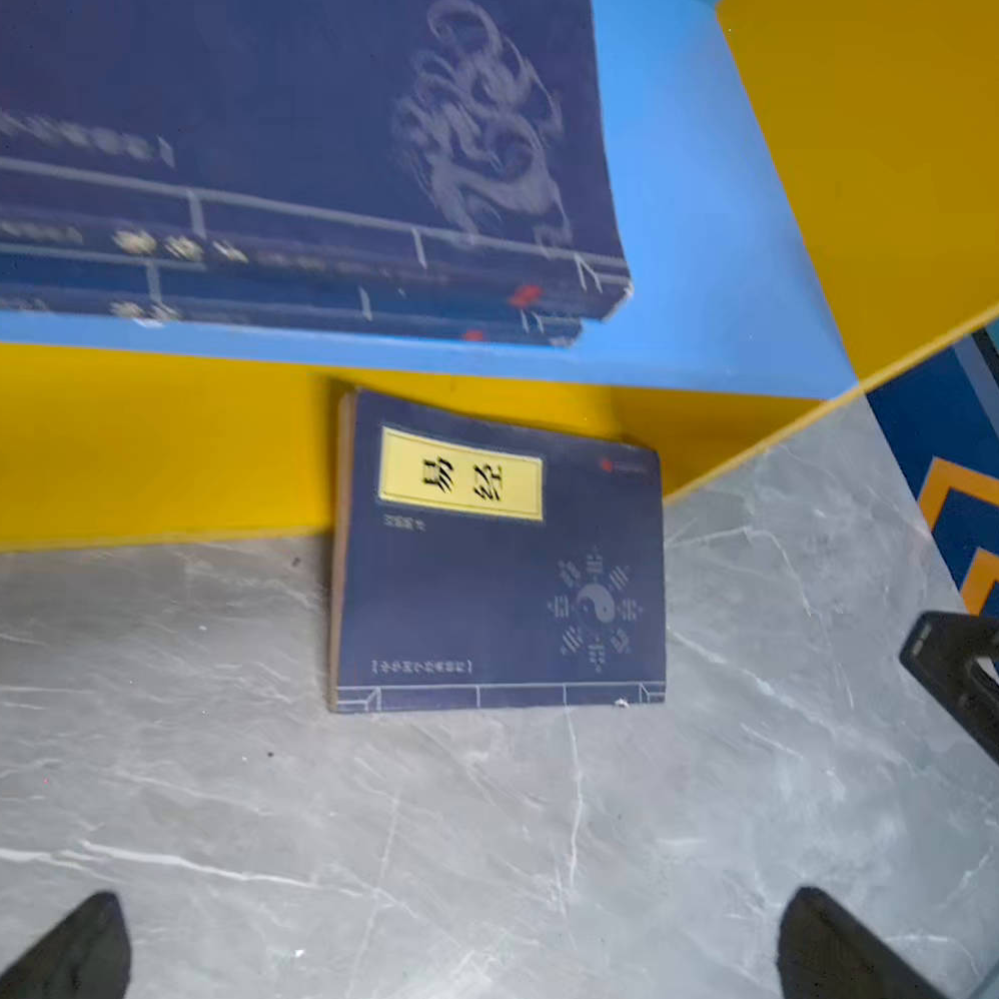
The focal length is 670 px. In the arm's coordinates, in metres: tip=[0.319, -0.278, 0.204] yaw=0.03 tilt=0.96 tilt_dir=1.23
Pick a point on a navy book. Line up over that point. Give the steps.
Navy book: at (498, 526)
Where the gripper would land: (215, 890)
Error right in the image ≈ 0.108 m
Error up in the image ≈ 0.148 m
Image right, in the arm's axes = (cos(yaw), sin(yaw)) = (cos(0.03), sin(0.03)) = (1.000, 0.030)
Image up, in the arm's axes = (-sin(yaw), cos(yaw)) = (-0.030, 1.000)
Move = error right · image right + error up · image up = 0.108 · (1.000, 0.030) + 0.148 · (-0.030, 1.000) = (0.104, 0.151) m
Target = tip + move = (0.319, -0.278) + (0.104, 0.151) = (0.423, -0.127) m
Length of the move = √(0.104² + 0.151²) = 0.183 m
Lined up before the move (within 0.02 m)? 0.183 ≥ 0.02, so no
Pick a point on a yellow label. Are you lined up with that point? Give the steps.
Yellow label: at (445, 475)
Where the gripper would land: (215, 890)
Error right in the image ≈ 0.077 m
Error up in the image ≈ 0.164 m
Image right, in the arm's axes = (cos(yaw), sin(yaw)) = (cos(0.03), sin(0.03)) = (1.000, 0.030)
Image up, in the arm's axes = (-sin(yaw), cos(yaw)) = (-0.030, 1.000)
Move = error right · image right + error up · image up = 0.077 · (1.000, 0.030) + 0.164 · (-0.030, 1.000) = (0.072, 0.166) m
Target = tip + move = (0.319, -0.278) + (0.072, 0.166) = (0.391, -0.112) m
Length of the move = √(0.072² + 0.166²) = 0.181 m
Lined up (within 0.02 m)? 0.181 ≥ 0.02, so no
